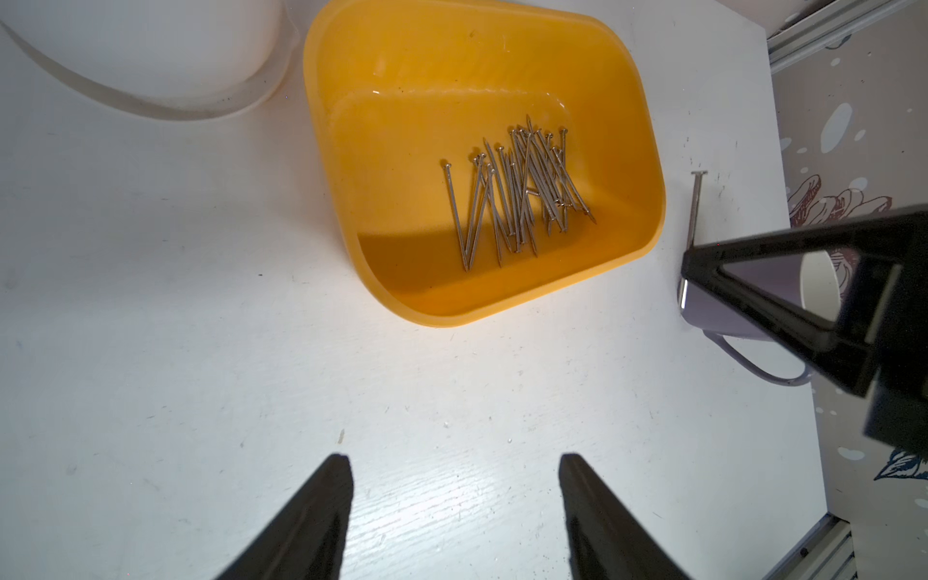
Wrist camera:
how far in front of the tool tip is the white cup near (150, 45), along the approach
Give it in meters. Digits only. 0.076
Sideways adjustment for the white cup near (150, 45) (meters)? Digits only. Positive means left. +0.110
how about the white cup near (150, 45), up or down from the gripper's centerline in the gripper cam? up
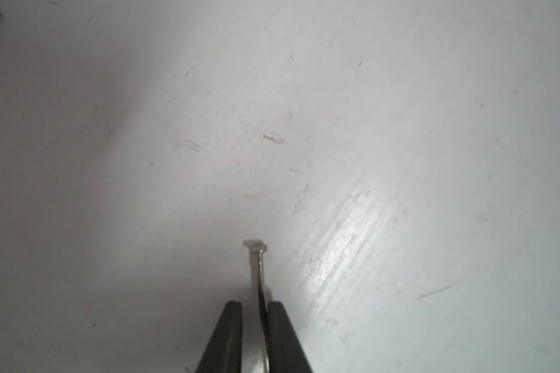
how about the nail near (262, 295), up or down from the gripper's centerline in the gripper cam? up
